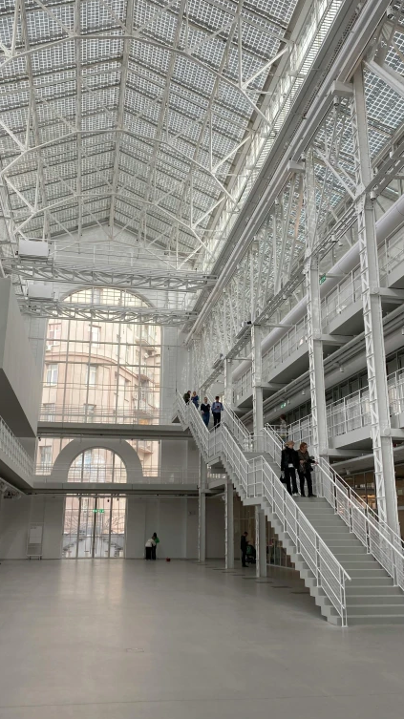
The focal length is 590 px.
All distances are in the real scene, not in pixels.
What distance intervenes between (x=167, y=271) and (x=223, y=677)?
28.0 m

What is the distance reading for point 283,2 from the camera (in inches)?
852

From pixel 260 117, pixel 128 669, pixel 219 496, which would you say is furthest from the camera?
pixel 219 496

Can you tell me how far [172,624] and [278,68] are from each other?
21.3 m

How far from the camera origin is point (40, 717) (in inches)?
226

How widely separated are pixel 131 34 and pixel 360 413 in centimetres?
1615

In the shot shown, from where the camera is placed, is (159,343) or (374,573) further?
(159,343)

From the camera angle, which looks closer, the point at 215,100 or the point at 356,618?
the point at 356,618

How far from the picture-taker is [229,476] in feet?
78.8

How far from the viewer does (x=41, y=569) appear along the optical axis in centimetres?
2686

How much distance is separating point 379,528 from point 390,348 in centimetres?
693

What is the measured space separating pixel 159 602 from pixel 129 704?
355 inches

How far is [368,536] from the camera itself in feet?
47.9

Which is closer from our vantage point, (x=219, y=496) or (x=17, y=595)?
(x=17, y=595)

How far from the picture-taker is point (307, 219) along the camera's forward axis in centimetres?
2077

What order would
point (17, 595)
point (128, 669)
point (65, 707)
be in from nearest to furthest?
1. point (65, 707)
2. point (128, 669)
3. point (17, 595)

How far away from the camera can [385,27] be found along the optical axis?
16.0m

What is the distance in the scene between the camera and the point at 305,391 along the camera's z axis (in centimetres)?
2627

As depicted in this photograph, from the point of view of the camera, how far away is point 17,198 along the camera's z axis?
35.9 metres

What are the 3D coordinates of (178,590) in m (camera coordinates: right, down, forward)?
(-0.72, 6.98, 17.75)

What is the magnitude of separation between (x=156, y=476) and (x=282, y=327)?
59.4 feet

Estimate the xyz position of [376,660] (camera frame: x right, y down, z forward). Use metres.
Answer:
(2.54, 4.37, 8.56)

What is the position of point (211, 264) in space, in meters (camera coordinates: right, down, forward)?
(0.58, -5.82, 36.22)
